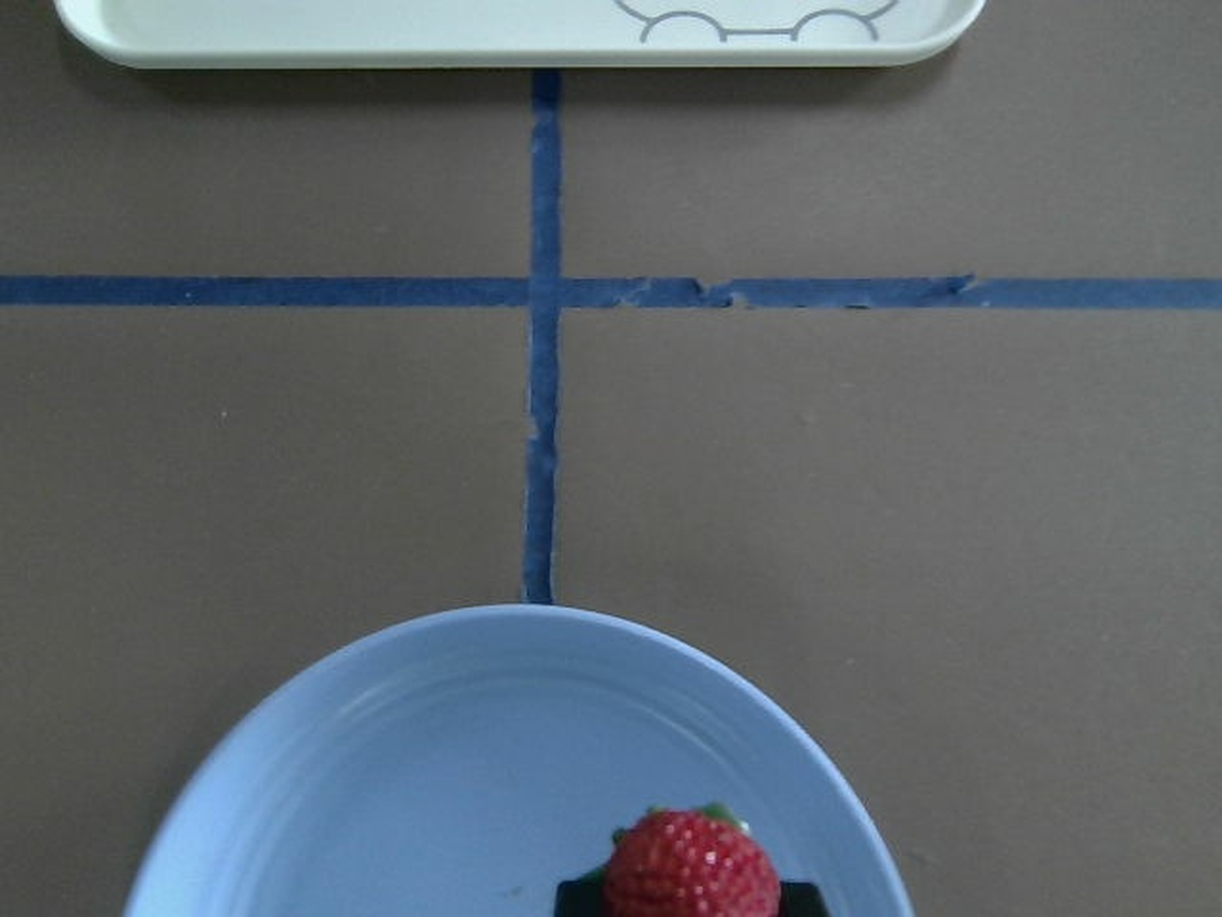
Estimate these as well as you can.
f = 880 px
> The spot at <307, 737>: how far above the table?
1.6 cm.
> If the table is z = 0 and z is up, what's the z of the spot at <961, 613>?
0.0 cm.
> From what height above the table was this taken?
26.5 cm.
